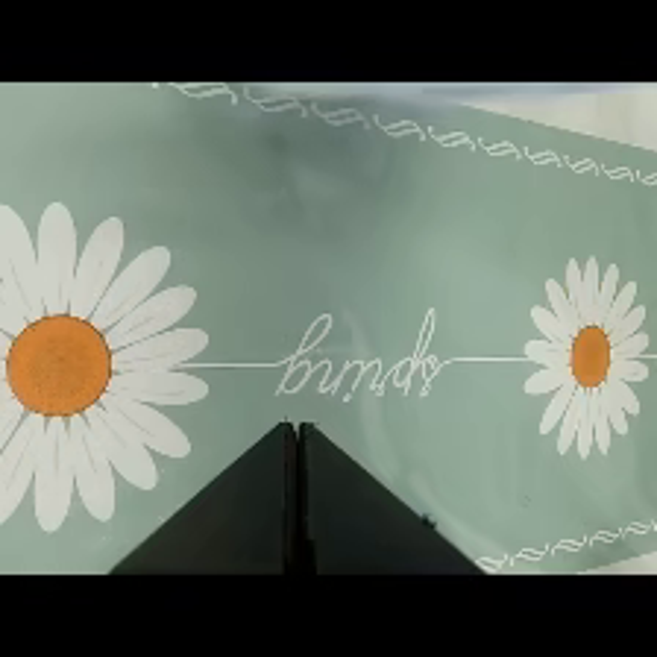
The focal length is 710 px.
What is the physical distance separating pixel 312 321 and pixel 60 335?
113 mm

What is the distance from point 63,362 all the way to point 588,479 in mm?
328

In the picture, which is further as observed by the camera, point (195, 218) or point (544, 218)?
point (544, 218)

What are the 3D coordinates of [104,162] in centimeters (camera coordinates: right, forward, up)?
(-7.8, 27.1, 6.8)

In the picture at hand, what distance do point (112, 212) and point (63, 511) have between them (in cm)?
11.7

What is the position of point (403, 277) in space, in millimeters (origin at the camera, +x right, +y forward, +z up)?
(49, 352, 31)

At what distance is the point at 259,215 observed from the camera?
0.31m

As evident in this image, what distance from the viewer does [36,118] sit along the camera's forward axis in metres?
0.26

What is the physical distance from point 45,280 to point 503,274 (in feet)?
0.80

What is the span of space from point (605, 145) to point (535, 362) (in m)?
0.14

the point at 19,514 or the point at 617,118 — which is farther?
the point at 617,118

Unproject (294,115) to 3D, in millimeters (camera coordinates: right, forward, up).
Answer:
(-5, 314, 100)

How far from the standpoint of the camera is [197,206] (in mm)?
293

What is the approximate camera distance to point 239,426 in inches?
12.16

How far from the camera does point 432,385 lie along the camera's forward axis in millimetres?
367

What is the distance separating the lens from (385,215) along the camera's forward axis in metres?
0.34

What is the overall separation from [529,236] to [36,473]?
0.29 metres

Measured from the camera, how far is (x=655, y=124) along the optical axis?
456 millimetres

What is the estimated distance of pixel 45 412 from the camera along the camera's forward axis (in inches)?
10.42

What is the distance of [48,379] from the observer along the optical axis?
10.41 inches

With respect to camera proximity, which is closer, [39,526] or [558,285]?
[39,526]
